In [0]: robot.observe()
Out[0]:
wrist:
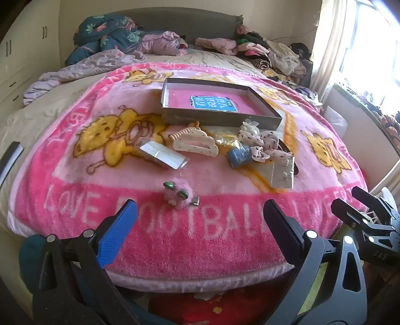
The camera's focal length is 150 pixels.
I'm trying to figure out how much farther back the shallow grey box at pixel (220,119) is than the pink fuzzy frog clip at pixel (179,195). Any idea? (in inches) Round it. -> 5 in
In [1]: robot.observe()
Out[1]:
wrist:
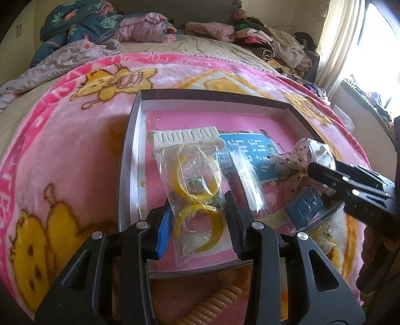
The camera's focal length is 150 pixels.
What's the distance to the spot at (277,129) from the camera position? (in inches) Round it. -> 10 in
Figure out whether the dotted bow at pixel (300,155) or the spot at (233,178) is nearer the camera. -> the spot at (233,178)
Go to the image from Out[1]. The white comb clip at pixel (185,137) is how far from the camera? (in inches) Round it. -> 6 in
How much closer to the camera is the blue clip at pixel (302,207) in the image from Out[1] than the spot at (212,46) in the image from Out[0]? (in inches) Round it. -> 50 in
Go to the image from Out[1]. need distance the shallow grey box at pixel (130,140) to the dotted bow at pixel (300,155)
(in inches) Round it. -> 8 in
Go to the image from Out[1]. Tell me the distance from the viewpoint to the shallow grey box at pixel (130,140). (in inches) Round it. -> 6 in
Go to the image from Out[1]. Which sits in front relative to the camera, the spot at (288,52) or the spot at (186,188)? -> the spot at (186,188)
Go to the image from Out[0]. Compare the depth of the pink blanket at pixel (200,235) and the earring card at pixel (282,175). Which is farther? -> the earring card
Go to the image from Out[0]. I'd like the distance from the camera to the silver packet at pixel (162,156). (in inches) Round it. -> 9 in
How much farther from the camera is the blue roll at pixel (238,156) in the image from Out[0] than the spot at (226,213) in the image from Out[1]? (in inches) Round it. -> 6 in
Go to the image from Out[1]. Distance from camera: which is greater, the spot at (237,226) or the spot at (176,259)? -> the spot at (176,259)
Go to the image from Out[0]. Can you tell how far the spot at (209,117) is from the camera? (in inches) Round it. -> 13 in
